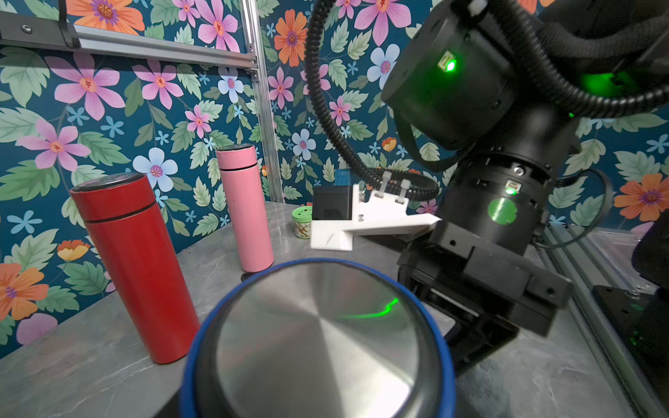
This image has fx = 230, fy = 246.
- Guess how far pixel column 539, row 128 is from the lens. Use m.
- 0.140 m
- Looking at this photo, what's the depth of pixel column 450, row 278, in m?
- 0.138 m
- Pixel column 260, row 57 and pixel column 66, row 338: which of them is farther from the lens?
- pixel column 260, row 57
